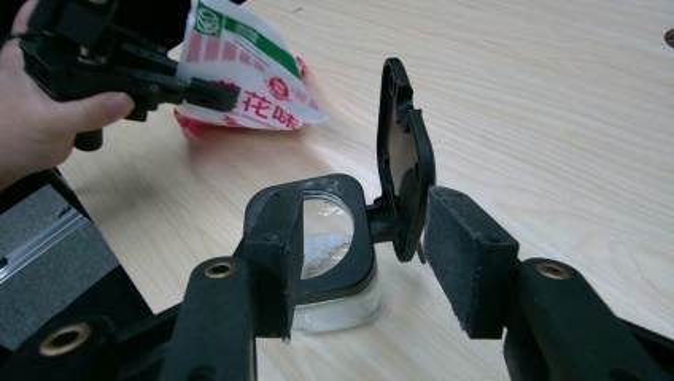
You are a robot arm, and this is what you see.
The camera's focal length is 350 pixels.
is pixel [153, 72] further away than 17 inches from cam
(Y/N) N.
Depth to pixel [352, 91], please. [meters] Approximately 0.378 meters.
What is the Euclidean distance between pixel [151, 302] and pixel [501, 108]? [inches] Approximately 13.9 inches.
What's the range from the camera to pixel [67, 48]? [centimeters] Approximately 22.9 centimeters.
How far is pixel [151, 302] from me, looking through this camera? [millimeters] Approximately 279 millimeters.
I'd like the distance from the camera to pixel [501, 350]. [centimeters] Approximately 21.4 centimeters.
